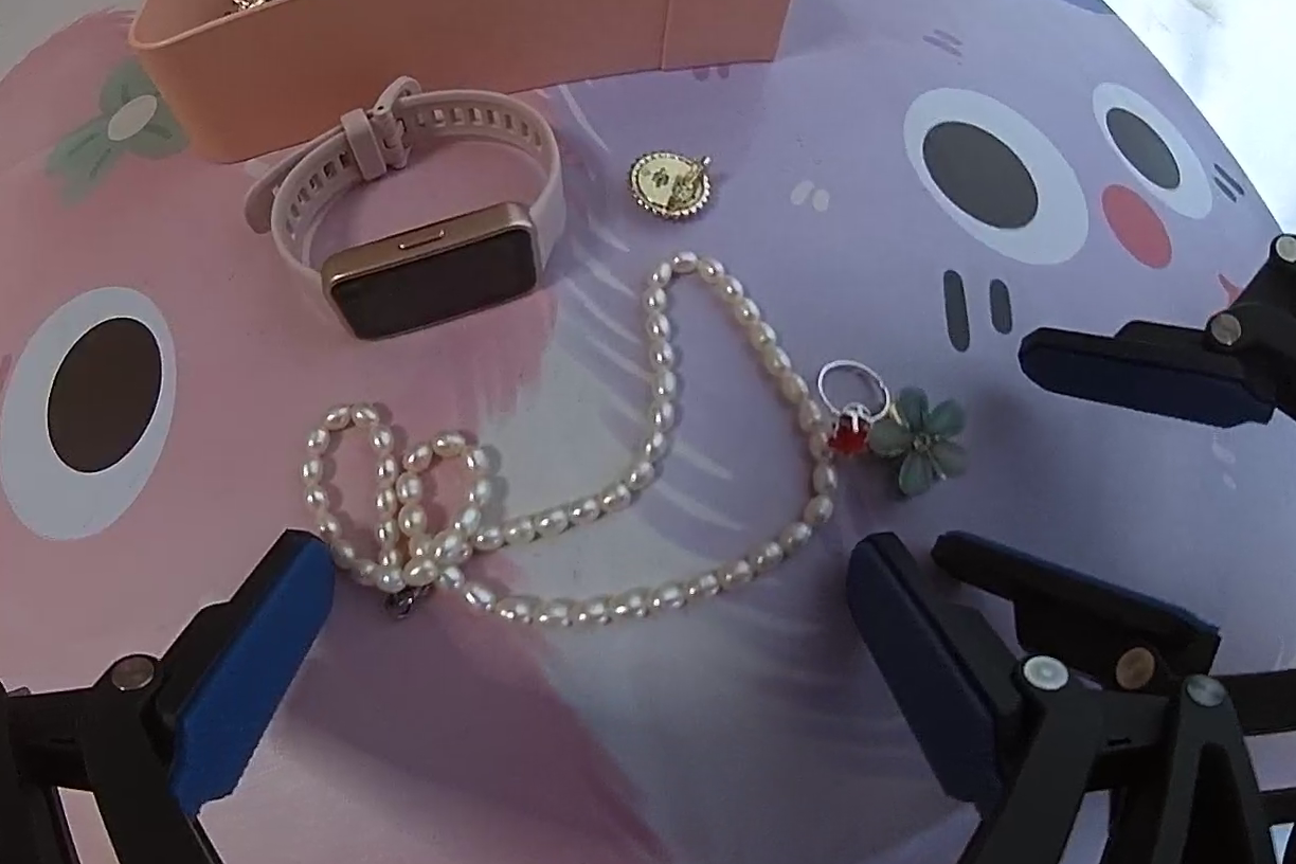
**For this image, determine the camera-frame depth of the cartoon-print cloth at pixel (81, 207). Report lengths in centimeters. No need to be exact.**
The estimated depth of the cartoon-print cloth at pixel (81, 207) from the camera is 16 cm.

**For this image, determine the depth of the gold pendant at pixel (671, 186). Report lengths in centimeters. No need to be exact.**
The gold pendant at pixel (671, 186) appears at a camera distance of 15 cm.

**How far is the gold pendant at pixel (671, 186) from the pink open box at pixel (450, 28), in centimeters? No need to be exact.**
Measured in 3D, the distance from the gold pendant at pixel (671, 186) to the pink open box at pixel (450, 28) is 7 cm.

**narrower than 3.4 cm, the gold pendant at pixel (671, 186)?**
yes

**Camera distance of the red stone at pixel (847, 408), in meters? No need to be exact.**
Relative to the camera, the red stone at pixel (847, 408) sits at a depth of 0.13 m.

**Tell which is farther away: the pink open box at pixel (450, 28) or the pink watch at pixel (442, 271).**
In terms of distance to the camera, between the pink open box at pixel (450, 28) and the pink watch at pixel (442, 271) the larger belongs to the pink open box.

